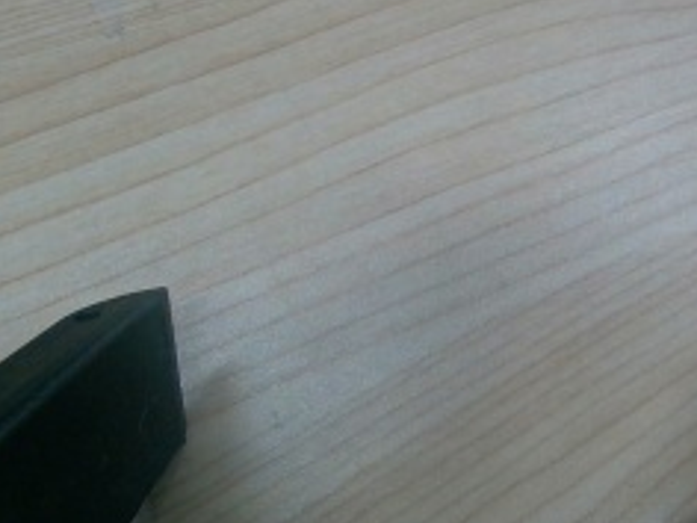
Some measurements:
The depth of the surface at (335,146) is 5 in.
Between the surface at (497,45) and the surface at (547,273), the lens is nearest to the surface at (547,273).
Depth comparison of the surface at (290,480) and the surface at (211,149): the farther is the surface at (211,149).
The depth at the surface at (429,143) is 5 in.
The camera sees the surface at (468,193) at a depth of 5 in.
As the crow flies, the surface at (497,45) to the surface at (547,273) is 2 in.
